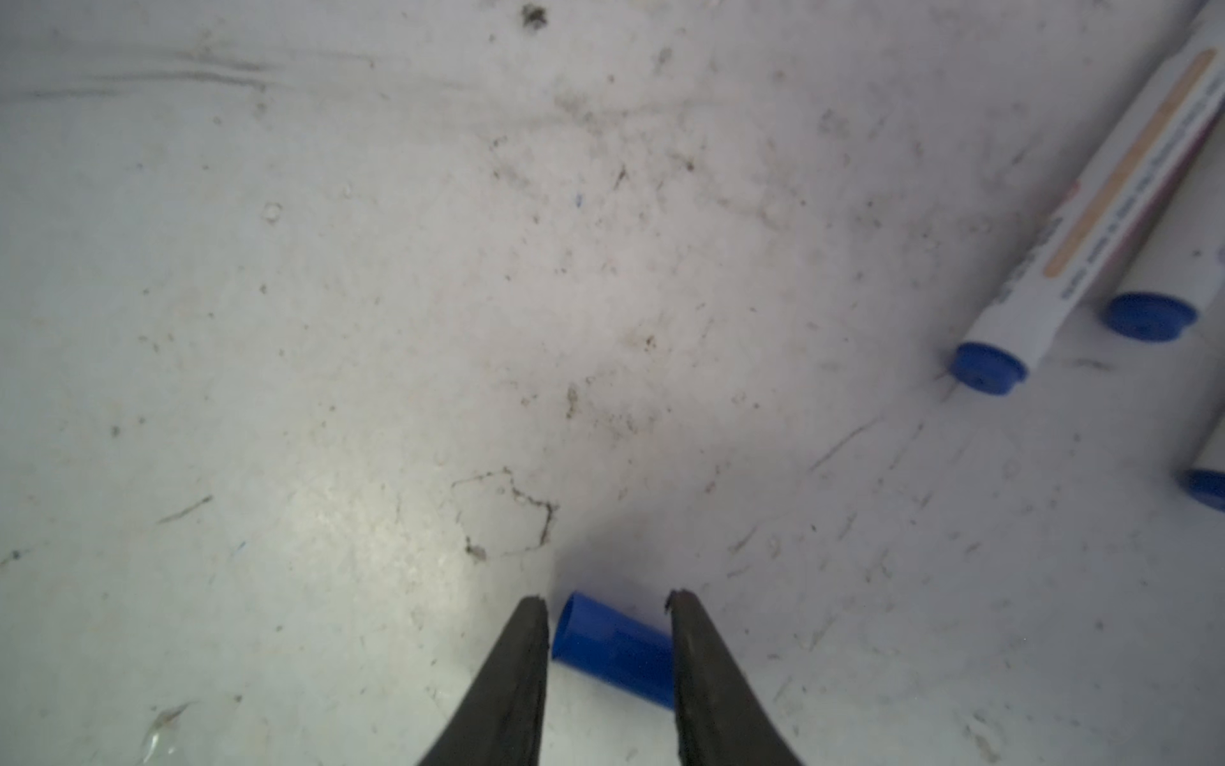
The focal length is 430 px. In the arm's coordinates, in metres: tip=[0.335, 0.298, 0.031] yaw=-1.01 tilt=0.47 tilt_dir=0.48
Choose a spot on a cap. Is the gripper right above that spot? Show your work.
Cap: at (610, 646)
Going straight down, the gripper lands at: (599, 604)
Error right in the picture ≈ 0.002 m
Error up in the picture ≈ -0.007 m
Picture right, in the arm's axes = (cos(yaw), sin(yaw)) = (cos(-1.01), sin(-1.01)) = (0.532, -0.847)
Picture up, in the arm's axes = (-sin(yaw), cos(yaw)) = (0.847, 0.532)
Move = error right × picture right + error up × picture up = 0.002 × (0.532, -0.847) + (-0.007) × (0.847, 0.532) = (-0.005, -0.005) m
New position = tip + move = (0.335, 0.298) + (-0.005, -0.005) = (0.330, 0.293) m
Distance to move = √((-0.005)² + (-0.005)²) = 0.007 m
Lined up (within 0.02 m)? 0.007 < 0.02, so yes
